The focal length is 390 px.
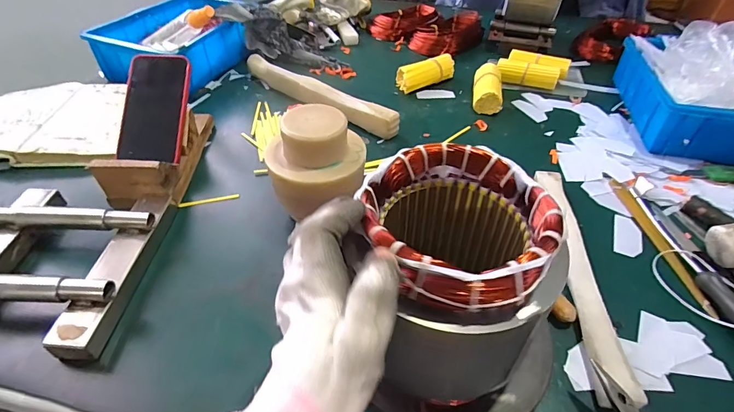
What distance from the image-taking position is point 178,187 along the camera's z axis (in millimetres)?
503

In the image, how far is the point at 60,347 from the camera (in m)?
0.341

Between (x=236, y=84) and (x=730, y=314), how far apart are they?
772 millimetres

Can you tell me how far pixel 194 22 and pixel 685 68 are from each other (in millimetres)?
701

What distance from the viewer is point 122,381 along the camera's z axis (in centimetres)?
36.0

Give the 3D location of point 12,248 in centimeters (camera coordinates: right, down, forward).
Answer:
(-37.5, 4.5, 41.7)

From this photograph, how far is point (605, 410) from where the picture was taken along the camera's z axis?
328 mm

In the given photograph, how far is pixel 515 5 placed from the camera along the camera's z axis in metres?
0.837

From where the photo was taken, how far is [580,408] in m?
0.334

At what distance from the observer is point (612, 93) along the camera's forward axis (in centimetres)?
71.4

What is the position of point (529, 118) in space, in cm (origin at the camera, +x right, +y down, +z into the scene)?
(27.4, -14.7, 66.5)

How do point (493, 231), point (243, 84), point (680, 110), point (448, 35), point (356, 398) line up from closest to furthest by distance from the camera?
1. point (356, 398)
2. point (493, 231)
3. point (680, 110)
4. point (243, 84)
5. point (448, 35)

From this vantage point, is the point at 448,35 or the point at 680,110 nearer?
the point at 680,110

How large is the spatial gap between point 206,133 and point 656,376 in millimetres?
619

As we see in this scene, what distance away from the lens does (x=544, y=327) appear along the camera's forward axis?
0.370m

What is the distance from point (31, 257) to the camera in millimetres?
439

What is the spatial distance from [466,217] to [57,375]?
0.387m

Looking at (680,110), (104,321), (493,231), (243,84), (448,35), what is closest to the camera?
(493,231)

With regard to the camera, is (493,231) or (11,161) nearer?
(493,231)

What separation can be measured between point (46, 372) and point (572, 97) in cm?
81.3

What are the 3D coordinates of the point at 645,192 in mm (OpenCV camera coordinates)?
(363, -18, 516)

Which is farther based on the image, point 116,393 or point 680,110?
point 680,110

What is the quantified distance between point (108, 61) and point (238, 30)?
0.239m
